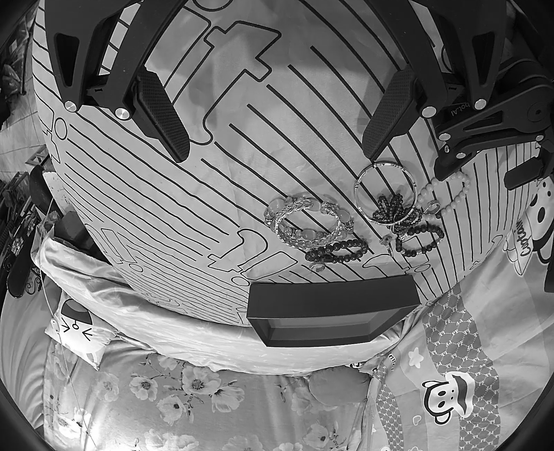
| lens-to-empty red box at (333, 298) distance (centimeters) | 25.5 |
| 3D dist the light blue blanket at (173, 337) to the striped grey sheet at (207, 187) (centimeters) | 61.2 |
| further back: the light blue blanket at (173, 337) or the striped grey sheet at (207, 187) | light blue blanket |
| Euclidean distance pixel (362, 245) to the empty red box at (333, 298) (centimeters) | 8.8 |
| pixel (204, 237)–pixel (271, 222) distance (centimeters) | 7.8 |
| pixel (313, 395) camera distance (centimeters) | 89.1 |
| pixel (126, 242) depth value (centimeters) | 23.5 |
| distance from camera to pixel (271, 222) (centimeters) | 19.1 |
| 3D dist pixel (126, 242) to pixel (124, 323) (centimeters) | 64.8 |
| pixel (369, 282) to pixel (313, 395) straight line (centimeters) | 111.4 |
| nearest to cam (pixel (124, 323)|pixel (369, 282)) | pixel (369, 282) |
